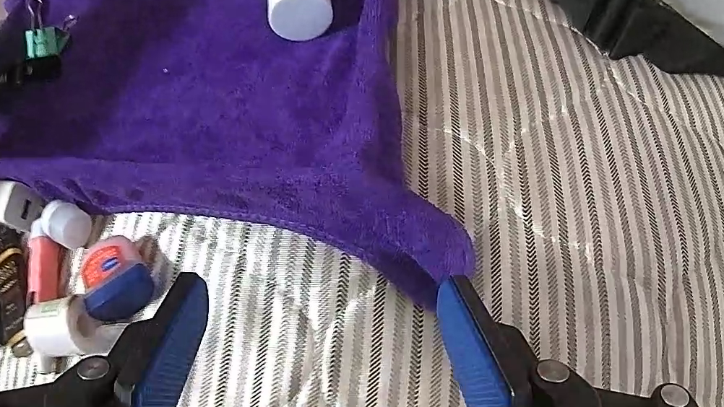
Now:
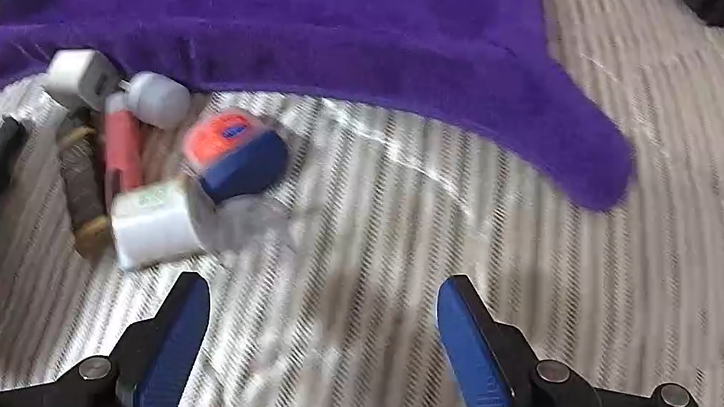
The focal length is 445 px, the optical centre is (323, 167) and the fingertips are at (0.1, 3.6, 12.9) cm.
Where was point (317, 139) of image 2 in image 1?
[186, 255]
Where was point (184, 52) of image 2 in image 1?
[76, 188]
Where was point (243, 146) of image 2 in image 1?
[115, 277]
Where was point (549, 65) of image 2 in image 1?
[375, 179]
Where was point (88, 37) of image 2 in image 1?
[7, 173]
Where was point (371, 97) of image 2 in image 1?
[228, 215]
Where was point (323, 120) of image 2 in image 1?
[192, 237]
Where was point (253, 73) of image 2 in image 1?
[133, 200]
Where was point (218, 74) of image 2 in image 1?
[109, 202]
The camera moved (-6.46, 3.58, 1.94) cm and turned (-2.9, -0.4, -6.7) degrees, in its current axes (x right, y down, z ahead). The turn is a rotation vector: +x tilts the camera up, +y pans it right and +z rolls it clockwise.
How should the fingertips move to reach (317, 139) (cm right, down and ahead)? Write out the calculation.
In image 1: (186, 255)
Lens distortion: small
With the camera's turn undone = (186, 255) rotated by (2.9, 0.4, 6.7) degrees = (183, 216)
Parallax in x = 183 - 317 = -134 px
Pixels from centre = 183 - 323 = -140 px
Depth = (focal length * move right - pixels from centre * move ahead) / parallax = (445 * (-6.46) - (-140) * 1.94) / (-134) = (-2874.7 - (-271.6)) / (-134) = -2603.1 / (-134) = 19.4 cm
Right of the camera = (x - centre x) * depth / focal length = (317 - 323) * 19.4 / 445 = -0.3 cm
Down from the camera = (y - centre y) * depth / focal length = (139 - 167) * 19.4 / 445 = -1.2 cm
Offset = (right, down, depth) - fingertips = (-0.3, -1.2, 19.4) - (0.1, 3.6, 12.9) = (-0.4, -4.8, 6.5) cm
Between the fingers? no
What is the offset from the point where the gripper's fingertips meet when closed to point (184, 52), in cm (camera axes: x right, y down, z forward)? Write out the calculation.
In image 1: (76, 188)
Lens distortion: too large to triangulate
Depth ≈ 18.5 cm
Right of the camera ≈ -6.1 cm
Down from the camera ≈ -5.1 cm
Offset = (right, down, depth) - fingertips = (-6.1, -5.1, 18.5) - (0.1, 3.6, 12.9) = (-6.2, -8.7, 5.6) cm
Between the fingers? no
